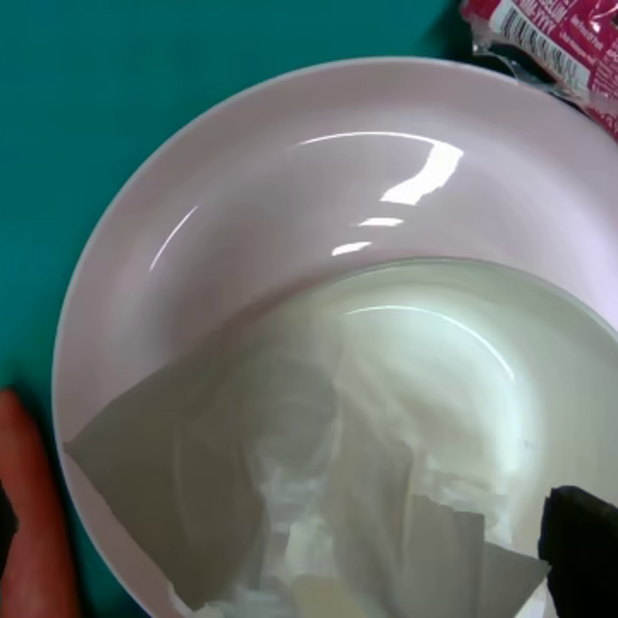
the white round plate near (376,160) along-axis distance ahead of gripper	9.0 cm
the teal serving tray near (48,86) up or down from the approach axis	up
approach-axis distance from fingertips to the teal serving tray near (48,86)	10.7 cm
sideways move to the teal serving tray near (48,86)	6.8 cm to the left
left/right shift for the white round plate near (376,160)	2.9 cm to the right
